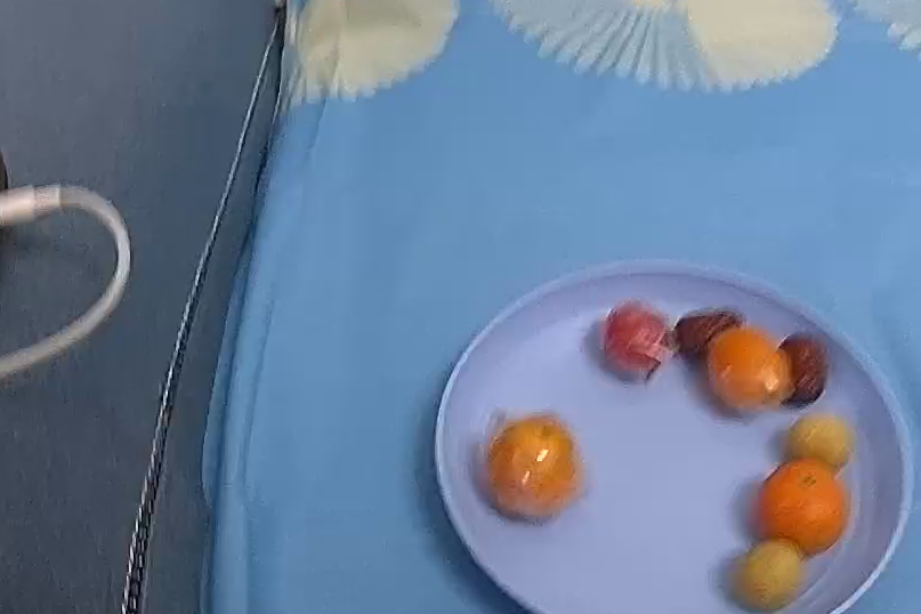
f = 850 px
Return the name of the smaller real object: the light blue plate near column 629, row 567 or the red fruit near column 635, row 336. red fruit
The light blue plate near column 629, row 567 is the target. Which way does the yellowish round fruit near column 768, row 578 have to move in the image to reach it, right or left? left
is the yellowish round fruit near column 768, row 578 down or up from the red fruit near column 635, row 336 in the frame down
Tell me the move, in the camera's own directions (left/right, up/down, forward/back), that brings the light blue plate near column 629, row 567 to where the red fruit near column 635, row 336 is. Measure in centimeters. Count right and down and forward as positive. [1.1, -9.7, 4.8]
